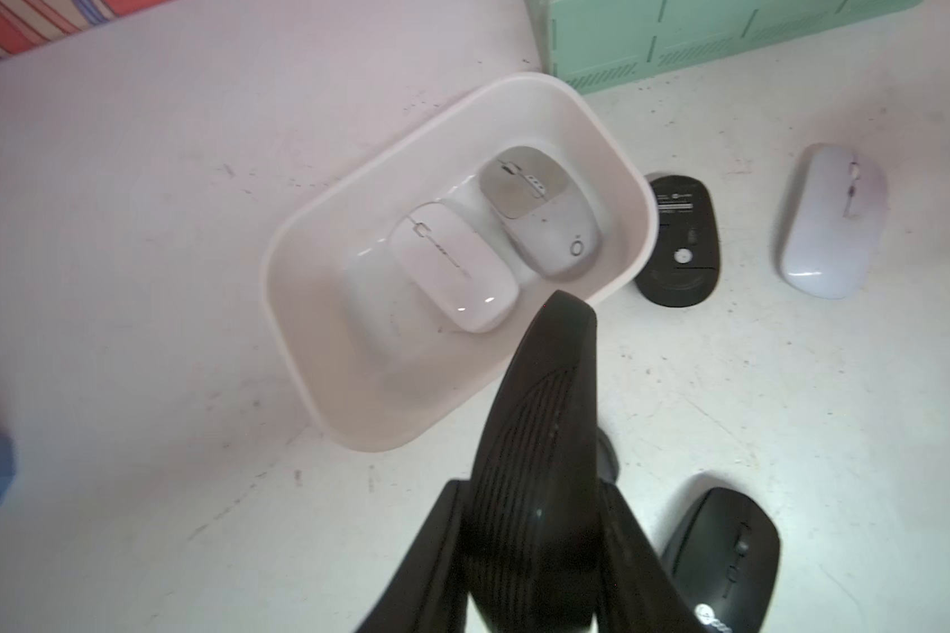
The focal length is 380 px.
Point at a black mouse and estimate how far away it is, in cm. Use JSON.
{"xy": [720, 556], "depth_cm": 22.4}
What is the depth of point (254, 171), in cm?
33.8
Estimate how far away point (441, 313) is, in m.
0.293
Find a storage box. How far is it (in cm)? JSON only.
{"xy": [656, 21], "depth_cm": 27.2}
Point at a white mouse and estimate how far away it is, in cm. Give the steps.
Pixel: (446, 257)
Opposite edges: (427, 294), (483, 240)
Size in the image = √((483 − 427)² + (294 − 240)²) = 78 px
Actual size ≈ 5.5 cm
Depth = focal length × actual size / size in the image = 380 × 5.5 / 78 = 26.8 cm
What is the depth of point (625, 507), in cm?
8.4
